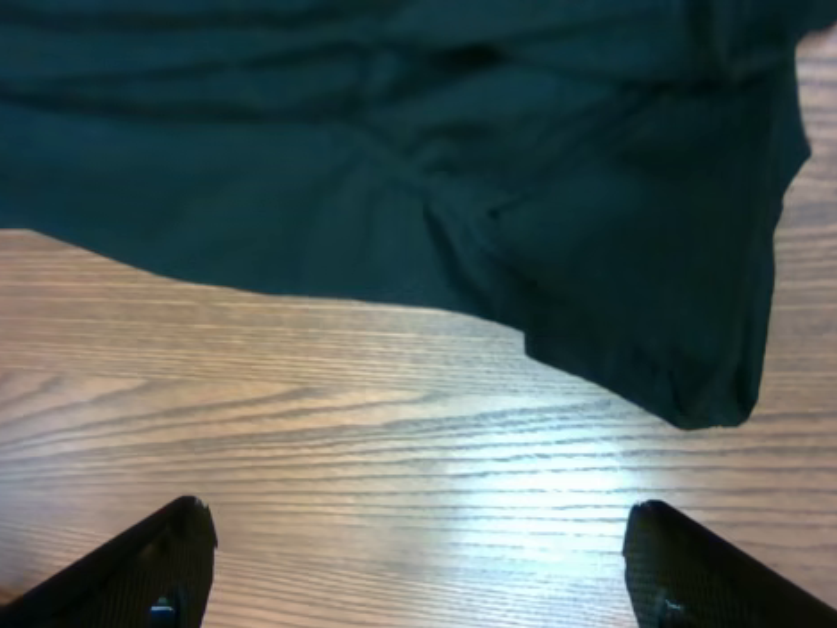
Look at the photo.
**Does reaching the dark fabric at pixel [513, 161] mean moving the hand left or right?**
right

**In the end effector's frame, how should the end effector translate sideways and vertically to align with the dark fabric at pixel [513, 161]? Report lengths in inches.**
1.6 inches right, 1.1 inches up

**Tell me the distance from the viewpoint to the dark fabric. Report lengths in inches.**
10.0 inches

